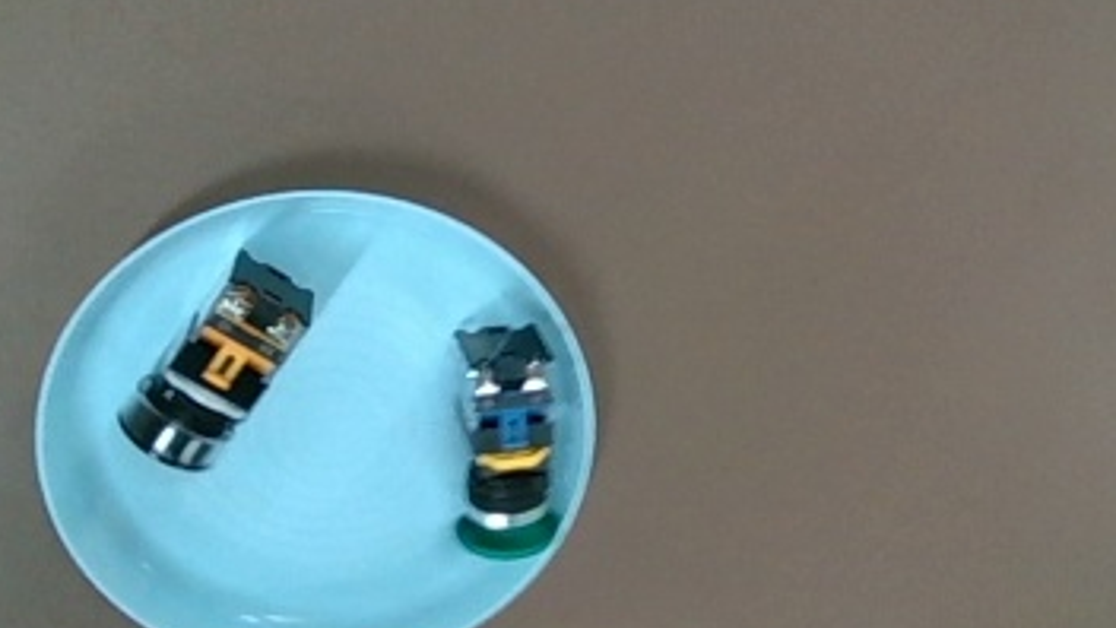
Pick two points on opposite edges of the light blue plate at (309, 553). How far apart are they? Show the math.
Actual span: about 18.7 cm
Opposite edges: (36, 431), (594, 431)
Apparent span = 594 - 36 = 558 px
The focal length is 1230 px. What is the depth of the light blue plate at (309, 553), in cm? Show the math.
Depth = focal length * actual span / apparent span = 1230 * 18.7 / 558 = 41.2 cm
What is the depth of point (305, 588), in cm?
46.1
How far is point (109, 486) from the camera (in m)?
0.427
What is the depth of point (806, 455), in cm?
49.7
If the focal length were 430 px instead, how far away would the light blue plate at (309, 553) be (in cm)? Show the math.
Depth = focal length * actual span / apparent span = 430 * 18.7 / 558 = 14.4 cm
